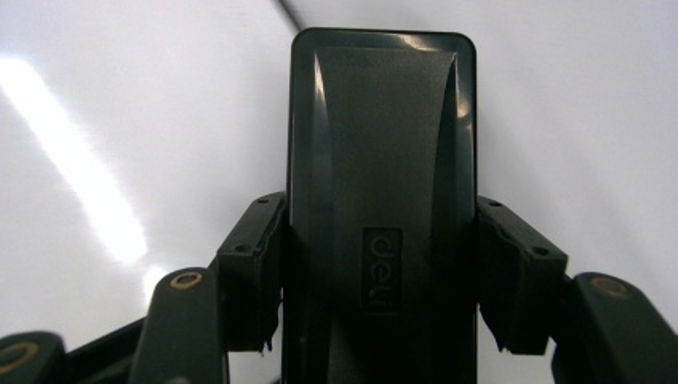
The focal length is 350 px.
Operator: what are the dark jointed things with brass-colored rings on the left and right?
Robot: the gripper's fingers
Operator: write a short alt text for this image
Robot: a black rounded rectangular object between two gripper fingers over a glossy white surface.
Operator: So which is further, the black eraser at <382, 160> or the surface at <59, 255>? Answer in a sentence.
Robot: In this photo, of the black eraser at <382, 160> and the surface at <59, 255>, the more distant one is the surface at <59, 255>.
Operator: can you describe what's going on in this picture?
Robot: a robot gripper has its two dark fingers on either side of a black rectangular object with rounded corners. the surface behind it is pale and shiny, with a bright streak of reflected light on the left.
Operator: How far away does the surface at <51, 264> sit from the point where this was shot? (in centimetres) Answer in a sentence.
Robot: In this image, the depth of the surface at <51, 264> is roughly 10.3 cm.
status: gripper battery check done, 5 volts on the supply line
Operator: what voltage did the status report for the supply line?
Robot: 5 volts
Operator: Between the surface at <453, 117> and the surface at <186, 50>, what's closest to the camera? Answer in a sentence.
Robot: Between the surface at <453, 117> and the surface at <186, 50>, the one more in the foreground is the surface at <453, 117>.
